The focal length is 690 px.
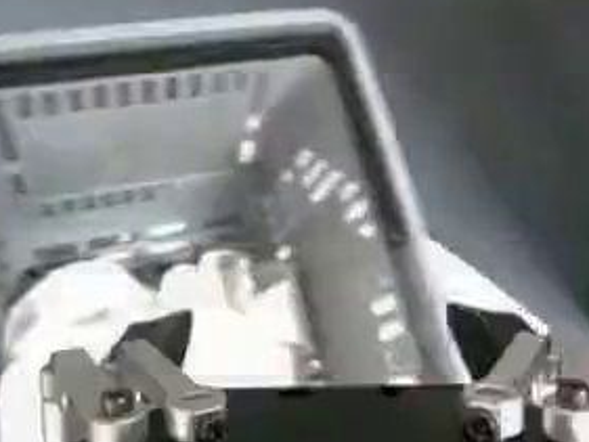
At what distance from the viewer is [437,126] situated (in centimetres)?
71.1

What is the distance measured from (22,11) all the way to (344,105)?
0.414 metres

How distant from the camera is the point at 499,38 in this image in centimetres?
76.6

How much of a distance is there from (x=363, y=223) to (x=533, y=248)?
325 mm

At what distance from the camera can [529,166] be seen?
2.342 feet

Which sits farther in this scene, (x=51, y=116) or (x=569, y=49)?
(x=569, y=49)

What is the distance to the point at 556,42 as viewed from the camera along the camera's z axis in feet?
2.550

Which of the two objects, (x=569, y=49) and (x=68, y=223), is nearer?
(x=68, y=223)

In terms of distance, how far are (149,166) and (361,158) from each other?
6.98 inches

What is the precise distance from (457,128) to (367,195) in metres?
0.336

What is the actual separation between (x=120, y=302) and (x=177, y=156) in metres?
0.113

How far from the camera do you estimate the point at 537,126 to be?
73.2 centimetres

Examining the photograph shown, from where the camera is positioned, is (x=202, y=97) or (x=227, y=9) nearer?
(x=202, y=97)

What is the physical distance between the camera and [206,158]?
519 millimetres

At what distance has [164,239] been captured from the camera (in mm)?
584

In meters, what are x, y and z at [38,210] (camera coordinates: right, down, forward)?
(-0.195, -0.009, 0.527)

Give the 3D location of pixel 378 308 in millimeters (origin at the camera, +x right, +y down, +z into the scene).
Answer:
(50, 52, 423)

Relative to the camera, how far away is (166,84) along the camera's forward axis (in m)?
0.442

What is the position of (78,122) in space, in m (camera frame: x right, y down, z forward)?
(-0.144, -0.066, 0.456)

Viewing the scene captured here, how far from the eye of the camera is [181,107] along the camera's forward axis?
46.5 centimetres

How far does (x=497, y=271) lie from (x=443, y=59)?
238mm
